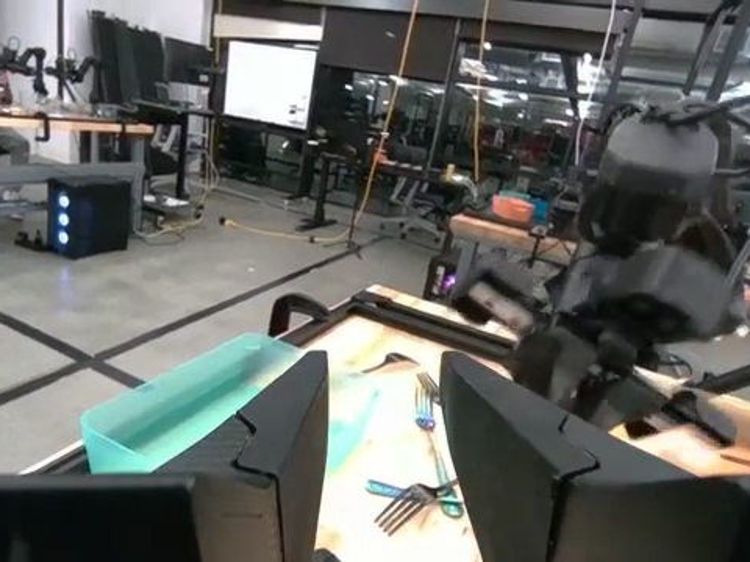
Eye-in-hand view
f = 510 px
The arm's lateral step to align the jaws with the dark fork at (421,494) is 6.9 centimeters right.
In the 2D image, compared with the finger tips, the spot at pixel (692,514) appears lower.
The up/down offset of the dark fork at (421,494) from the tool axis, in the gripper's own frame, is 30.2 centimeters down.
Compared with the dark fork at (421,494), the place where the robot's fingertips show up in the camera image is higher.
